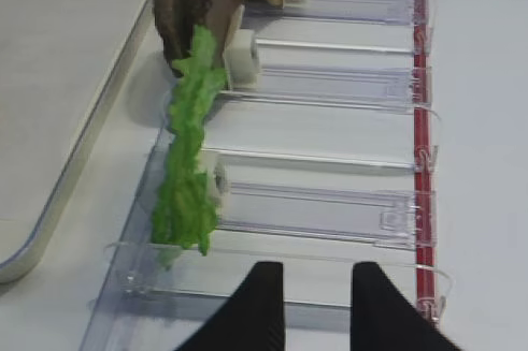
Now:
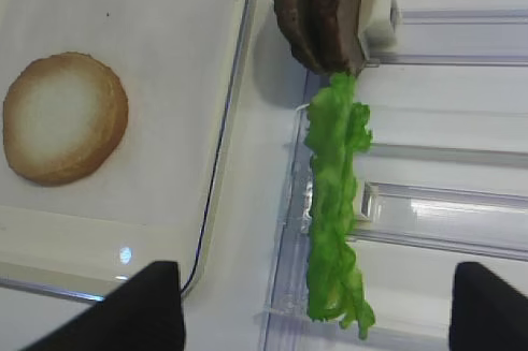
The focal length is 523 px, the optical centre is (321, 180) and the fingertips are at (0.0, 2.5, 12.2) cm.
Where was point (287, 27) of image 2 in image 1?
[163, 23]
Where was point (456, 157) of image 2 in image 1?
[301, 165]
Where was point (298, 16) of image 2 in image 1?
[173, 16]
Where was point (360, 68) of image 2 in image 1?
[224, 97]
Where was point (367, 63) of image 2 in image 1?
[230, 97]
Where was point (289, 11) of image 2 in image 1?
[166, 9]
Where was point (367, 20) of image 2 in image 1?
[231, 43]
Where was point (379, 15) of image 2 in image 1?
[241, 45]
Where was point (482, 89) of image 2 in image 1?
[323, 120]
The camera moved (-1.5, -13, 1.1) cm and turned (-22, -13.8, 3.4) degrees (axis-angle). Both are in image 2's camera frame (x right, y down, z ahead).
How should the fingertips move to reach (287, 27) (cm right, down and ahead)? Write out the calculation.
In image 1: (163, 23)
Lens distortion: small
Without the rotation = (163, 23) rotated by (22, 13.8, -3.4) degrees = (259, -215)
Shift in y = -215 - 27 = -242 px
Pixels from centre = -215 - 180 = -395 px
Depth = (focal length · move down - pixels from centre · move ahead) / shift = (523 · (-13) - (-395) · 1.1) / (-242) = (-6799 - (-434.5)) / (-242) = -6364.5 / (-242) = 26.3 cm
Right of the camera = (x - centre x) · depth / focal length = (287 - 321) · 26.3 / 523 = -1.7 cm
Down from the camera = (y - centre y) · depth / focal length = (27 - 180) · 26.3 / 523 = -7.7 cm
Offset = (right, down, depth) - fingertips = (-1.7, -7.7, 26.3) - (0.0, 2.5, 12.2) = (-1.7, -10.2, 14.1) cm
Between the fingers? no
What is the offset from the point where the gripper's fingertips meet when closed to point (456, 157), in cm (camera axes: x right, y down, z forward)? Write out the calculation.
In image 1: (301, 165)
Lens distortion: small
Without the rotation = (301, 165) rotated by (22, 13.8, -3.4) degrees = (427, -55)
Shift in y = -55 - 157 = -212 px
Pixels from centre = -55 - 180 = -235 px
Depth = (focal length · move down - pixels from centre · move ahead) / shift = (523 · (-13) - (-235) · 1.1) / (-212) = (-6799 - (-258.5)) / (-212) = -6540.5 / (-212) = 30.9 cm
Right of the camera = (x - centre x) · depth / focal length = (456 - 321) · 30.9 / 523 = 8.0 cm
Down from the camera = (y - centre y) · depth / focal length = (157 - 180) · 30.9 / 523 = -1.4 cm
Offset = (right, down, depth) - fingertips = (8.0, -1.4, 30.9) - (0.0, 2.5, 12.2) = (8.0, -3.9, 18.7) cm
Between the fingers? no
